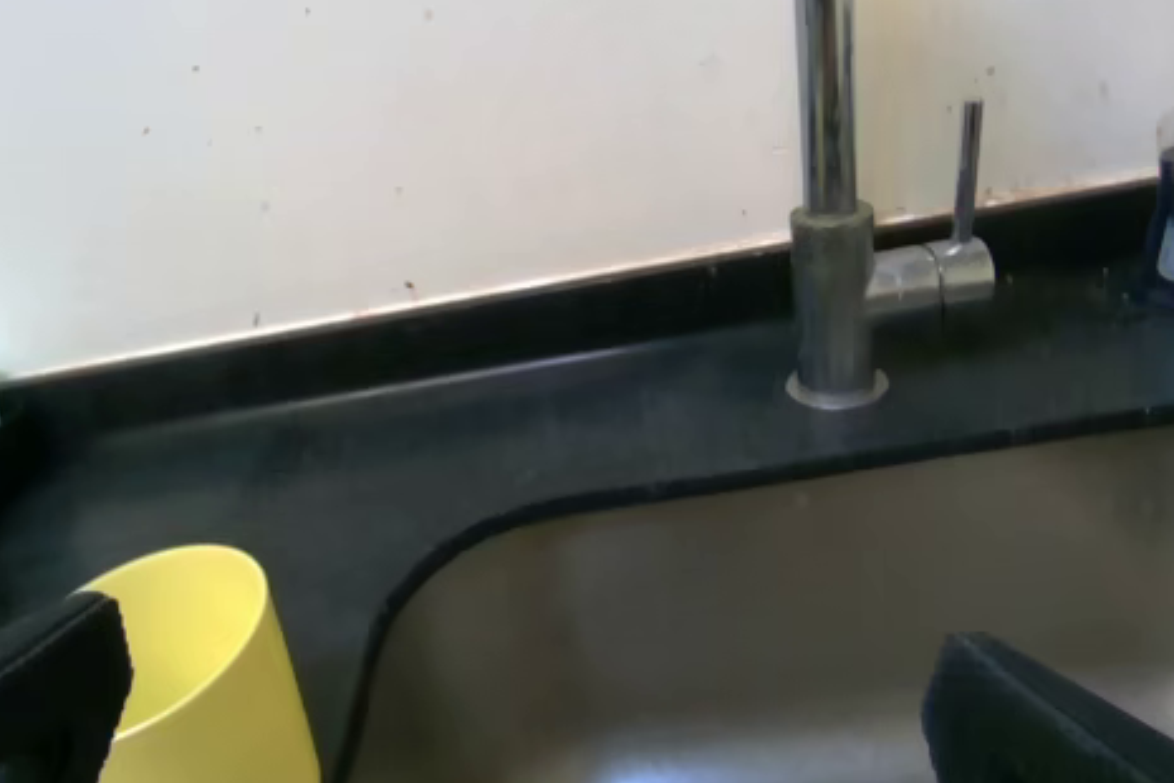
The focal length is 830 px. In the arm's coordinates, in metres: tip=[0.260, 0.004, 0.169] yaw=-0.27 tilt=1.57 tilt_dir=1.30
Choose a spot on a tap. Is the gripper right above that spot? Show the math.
Tap: at (819, 157)
Where the gripper would land: below the image
Gap right in the image ≈ 0.118 m
Gap up in the image ≈ 0.299 m
Image right, in the arm's axes = (cos(yaw), sin(yaw)) = (cos(-0.27), sin(-0.27)) = (0.964, -0.267)
Image up, in the arm's axes = (-sin(yaw), cos(yaw)) = (0.267, 0.964)
Move = gap right * image right + gap up * image up = 0.118 * (0.964, -0.267) + 0.299 * (0.267, 0.964) = (0.194, 0.257) m
New position = tip + move = (0.260, 0.004) + (0.194, 0.257) = (0.454, 0.261) m
Length of the move = sqrt(0.194^2 + 0.257^2) = 0.322 m
Lined up (within 0.02 m)? 0.322 >= 0.02, so no
